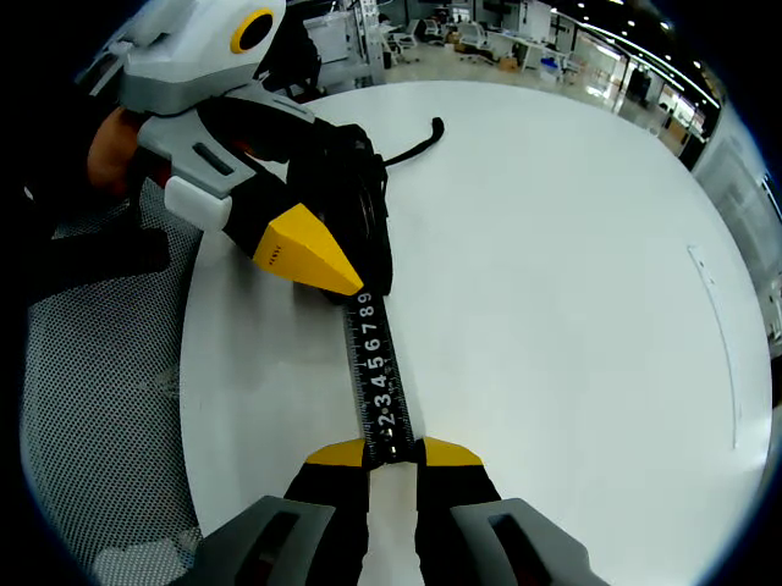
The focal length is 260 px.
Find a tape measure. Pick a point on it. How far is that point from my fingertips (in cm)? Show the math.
Where the fingertips would meet: pixel (401, 429), depth ≈ 12.5 cm
Tape measure: pixel (384, 415), depth ≈ 11.1 cm
Forward = object depth - fingertip depth = 11.1 - 12.5 = -1.4 cm
Right of the fingertips ≈ -0.8 cm
Down from the fingertips ≈ -1.4 cm
Straight-line distance = √(forward² + right² + down²) = √((-1.4)² + (-0.8)² + (-1.4)²) = 2.1 cm
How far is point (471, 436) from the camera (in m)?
0.13
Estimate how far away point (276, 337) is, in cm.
15.7
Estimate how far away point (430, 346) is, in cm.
14.7
